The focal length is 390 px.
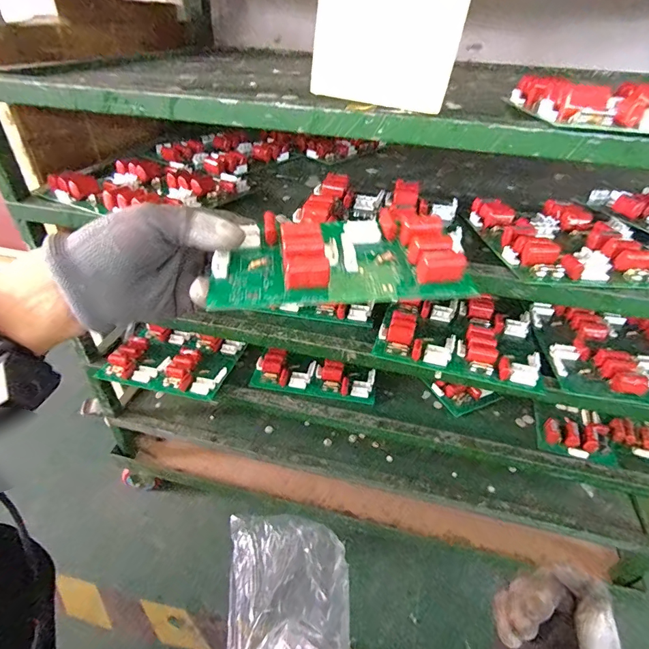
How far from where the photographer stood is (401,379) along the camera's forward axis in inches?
22.82

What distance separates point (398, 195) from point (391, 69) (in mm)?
193

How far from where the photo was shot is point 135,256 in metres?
0.25

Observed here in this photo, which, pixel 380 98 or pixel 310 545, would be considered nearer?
pixel 380 98

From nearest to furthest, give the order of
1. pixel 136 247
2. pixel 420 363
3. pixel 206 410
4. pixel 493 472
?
pixel 136 247 < pixel 420 363 < pixel 493 472 < pixel 206 410

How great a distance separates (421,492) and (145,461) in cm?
49.9

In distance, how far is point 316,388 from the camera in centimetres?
55.8

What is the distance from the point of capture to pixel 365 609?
64.9cm

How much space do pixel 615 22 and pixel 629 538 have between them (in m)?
0.84

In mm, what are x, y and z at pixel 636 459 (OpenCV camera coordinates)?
(395, 170, 499)

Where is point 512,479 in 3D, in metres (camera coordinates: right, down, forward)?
(0.287, 0.236, 0.601)

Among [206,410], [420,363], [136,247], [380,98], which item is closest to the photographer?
[136,247]

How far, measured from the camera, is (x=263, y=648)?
54.2 cm

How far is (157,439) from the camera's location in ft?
2.49

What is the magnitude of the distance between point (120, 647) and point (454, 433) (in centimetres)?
60.2

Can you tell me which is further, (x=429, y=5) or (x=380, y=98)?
(x=380, y=98)

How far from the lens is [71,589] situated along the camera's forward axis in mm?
643

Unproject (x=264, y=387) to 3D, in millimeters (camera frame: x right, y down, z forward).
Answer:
(-84, 89, 558)

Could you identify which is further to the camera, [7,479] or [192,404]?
[7,479]

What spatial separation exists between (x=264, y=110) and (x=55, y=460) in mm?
876

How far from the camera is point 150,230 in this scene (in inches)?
9.75

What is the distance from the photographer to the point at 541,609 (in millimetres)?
265

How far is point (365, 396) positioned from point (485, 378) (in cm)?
18.1
